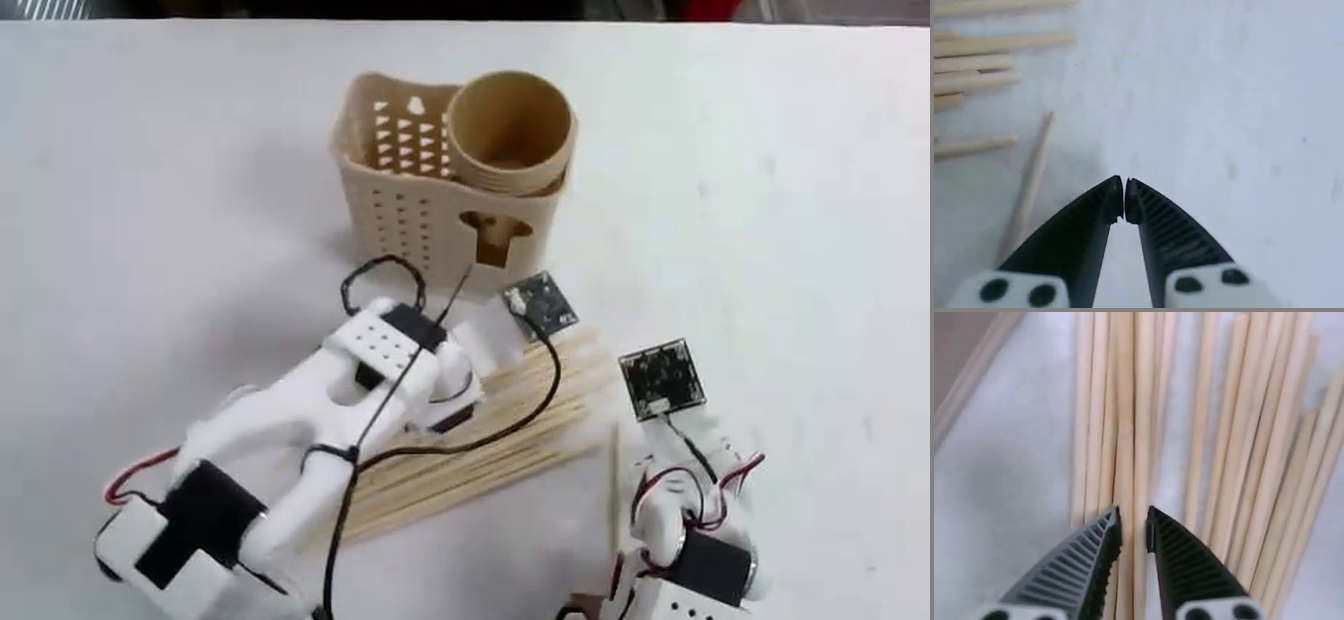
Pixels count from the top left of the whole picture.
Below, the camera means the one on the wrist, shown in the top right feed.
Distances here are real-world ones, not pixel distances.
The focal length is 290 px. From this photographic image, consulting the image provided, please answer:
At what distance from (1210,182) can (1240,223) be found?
1.37 inches

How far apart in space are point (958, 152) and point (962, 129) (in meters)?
0.011

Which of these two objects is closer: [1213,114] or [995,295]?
[995,295]

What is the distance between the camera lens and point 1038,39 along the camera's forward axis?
148 millimetres

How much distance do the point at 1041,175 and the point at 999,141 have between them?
2.6cm

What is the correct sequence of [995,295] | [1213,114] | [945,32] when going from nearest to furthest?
[995,295], [945,32], [1213,114]

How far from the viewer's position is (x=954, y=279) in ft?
0.434

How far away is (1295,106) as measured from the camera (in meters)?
0.207

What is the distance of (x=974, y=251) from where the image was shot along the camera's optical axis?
0.445ft

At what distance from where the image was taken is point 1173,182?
0.173 meters

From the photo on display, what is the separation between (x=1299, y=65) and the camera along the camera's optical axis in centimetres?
20.9

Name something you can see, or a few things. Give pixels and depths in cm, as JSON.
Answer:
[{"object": "stray chopstick", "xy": [1031, 186], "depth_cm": 14.5}]

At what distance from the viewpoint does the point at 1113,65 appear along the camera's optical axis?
0.163 m

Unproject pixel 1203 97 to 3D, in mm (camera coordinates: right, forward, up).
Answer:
(38, 183, 36)

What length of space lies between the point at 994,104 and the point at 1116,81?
0.064 meters

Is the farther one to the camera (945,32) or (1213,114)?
(1213,114)

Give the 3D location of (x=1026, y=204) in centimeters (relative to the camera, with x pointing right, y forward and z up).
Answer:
(-5.9, 14.4, -2.5)

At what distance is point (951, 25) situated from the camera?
13.5 centimetres
